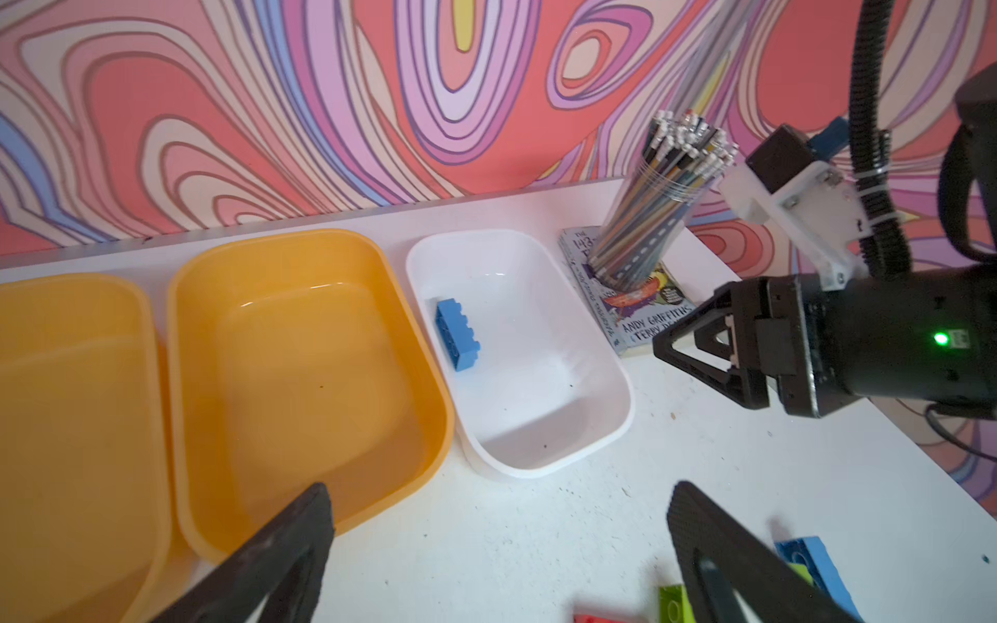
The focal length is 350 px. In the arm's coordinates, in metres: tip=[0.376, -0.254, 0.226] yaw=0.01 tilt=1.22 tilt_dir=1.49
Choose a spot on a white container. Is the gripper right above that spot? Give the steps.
White container: pixel (539, 469)
Where the gripper would land: (424, 594)
Gap right in the image ≈ 0.068 m
Gap up in the image ≈ 0.063 m
Image right, in the arm's axes = (cos(yaw), sin(yaw)) = (cos(0.01), sin(0.01)) = (1.000, 0.010)
Image up, in the arm's axes = (-sin(yaw), cos(yaw)) = (-0.010, 1.000)
Move = gap right × image right + gap up × image up = 0.068 × (1.000, 0.010) + 0.063 × (-0.010, 1.000) = (0.067, 0.064) m
Target = tip + move = (0.376, -0.254) + (0.067, 0.064) = (0.443, -0.190) m
Distance to move = √(0.067² + 0.064²) = 0.093 m
Lined up (within 0.02 m)? 0.093 ≥ 0.02, so no
